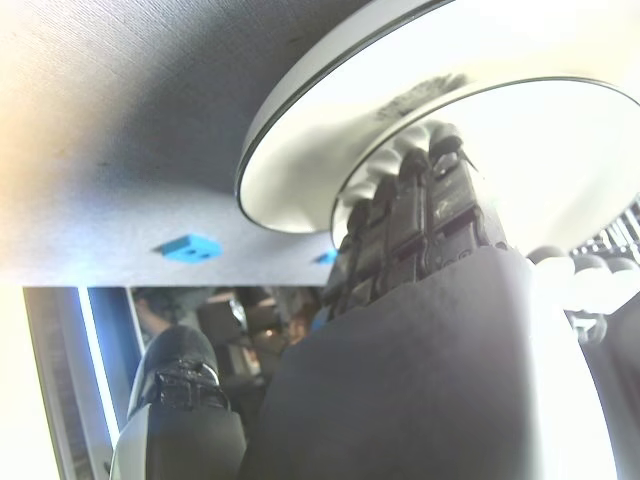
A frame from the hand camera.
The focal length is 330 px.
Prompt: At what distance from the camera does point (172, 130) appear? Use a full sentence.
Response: From the viewpoint of this photo, point (172, 130) is 0.127 m away.

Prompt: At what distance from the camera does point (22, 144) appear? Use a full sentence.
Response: From the viewpoint of this photo, point (22, 144) is 0.105 m away.

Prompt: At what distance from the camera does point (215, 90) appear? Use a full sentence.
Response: From the viewpoint of this photo, point (215, 90) is 0.116 m away.

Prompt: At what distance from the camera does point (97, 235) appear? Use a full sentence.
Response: From the viewpoint of this photo, point (97, 235) is 0.182 m away.

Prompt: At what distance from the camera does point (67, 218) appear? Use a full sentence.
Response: From the viewpoint of this photo, point (67, 218) is 0.155 m away.

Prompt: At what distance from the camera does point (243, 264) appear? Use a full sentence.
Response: From the viewpoint of this photo, point (243, 264) is 0.355 m away.

